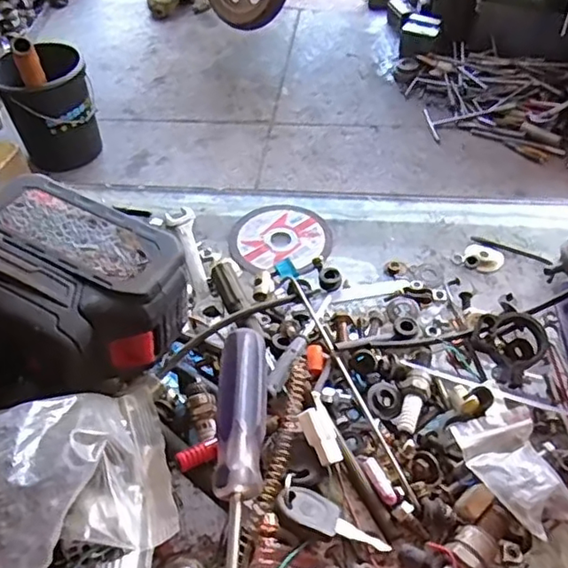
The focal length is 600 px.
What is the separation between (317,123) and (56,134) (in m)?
0.965

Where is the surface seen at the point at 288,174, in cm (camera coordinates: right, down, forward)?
(1.7, -38.9, 211.6)

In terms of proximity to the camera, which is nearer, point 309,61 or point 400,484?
point 400,484

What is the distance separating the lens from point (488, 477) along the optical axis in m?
0.298

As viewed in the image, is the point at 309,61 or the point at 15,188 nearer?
the point at 15,188

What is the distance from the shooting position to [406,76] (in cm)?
252.5

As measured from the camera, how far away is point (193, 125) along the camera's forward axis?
2.386 meters

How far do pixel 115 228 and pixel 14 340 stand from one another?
0.249 ft

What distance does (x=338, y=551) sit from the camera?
298 millimetres

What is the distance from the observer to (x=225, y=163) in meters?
2.184

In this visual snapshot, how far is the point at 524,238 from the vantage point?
0.446m

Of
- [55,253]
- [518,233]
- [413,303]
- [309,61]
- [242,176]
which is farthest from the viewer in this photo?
[309,61]

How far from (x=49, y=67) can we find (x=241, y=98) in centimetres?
79.1

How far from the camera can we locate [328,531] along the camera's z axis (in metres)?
0.292

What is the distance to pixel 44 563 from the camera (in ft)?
0.839

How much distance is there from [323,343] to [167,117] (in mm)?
2248

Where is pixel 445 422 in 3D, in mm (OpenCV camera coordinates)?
(93, 80, 345)

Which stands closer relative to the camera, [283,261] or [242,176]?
[283,261]

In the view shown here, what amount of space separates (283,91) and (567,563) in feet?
8.013

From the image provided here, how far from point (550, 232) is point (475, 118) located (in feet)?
6.741

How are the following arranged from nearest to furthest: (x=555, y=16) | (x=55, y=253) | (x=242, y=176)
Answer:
(x=55, y=253) → (x=242, y=176) → (x=555, y=16)

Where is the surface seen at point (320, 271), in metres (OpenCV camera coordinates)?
(0.026, -0.009, 0.424)

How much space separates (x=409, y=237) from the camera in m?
0.454
